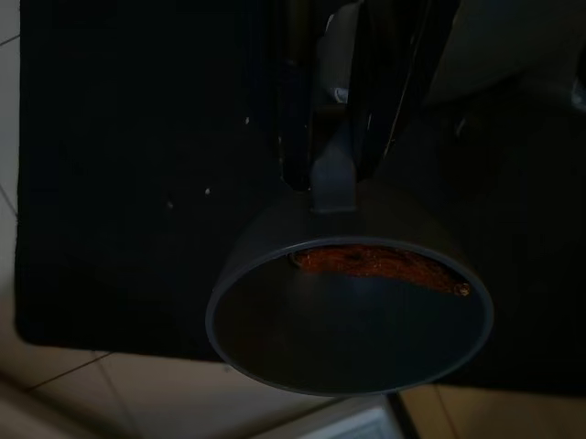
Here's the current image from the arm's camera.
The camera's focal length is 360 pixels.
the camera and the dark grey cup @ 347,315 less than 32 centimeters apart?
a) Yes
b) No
a)
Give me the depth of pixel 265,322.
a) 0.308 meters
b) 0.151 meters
b)
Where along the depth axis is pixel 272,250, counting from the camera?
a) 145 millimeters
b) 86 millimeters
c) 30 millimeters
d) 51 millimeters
b)
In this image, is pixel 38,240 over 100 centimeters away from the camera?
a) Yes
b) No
b)
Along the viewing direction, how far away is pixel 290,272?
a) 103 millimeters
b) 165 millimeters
b)
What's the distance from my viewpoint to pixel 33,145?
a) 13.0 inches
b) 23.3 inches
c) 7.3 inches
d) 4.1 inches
b)
